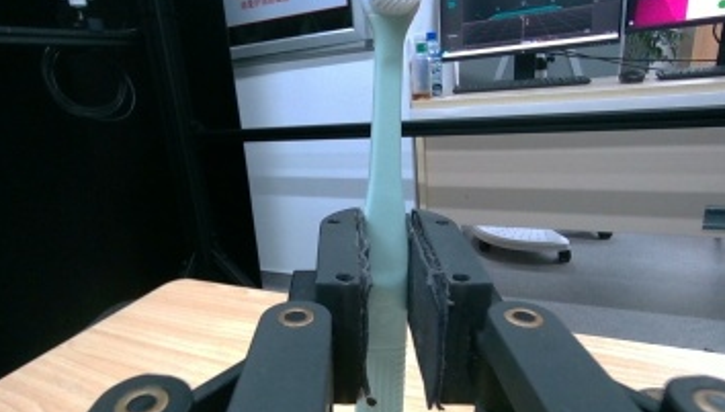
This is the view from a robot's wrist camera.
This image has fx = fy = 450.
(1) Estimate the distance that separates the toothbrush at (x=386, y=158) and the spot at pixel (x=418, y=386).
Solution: approx. 30 centimetres
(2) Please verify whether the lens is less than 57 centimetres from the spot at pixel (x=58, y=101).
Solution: no
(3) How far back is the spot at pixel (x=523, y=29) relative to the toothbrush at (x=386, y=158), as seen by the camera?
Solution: approx. 155 centimetres
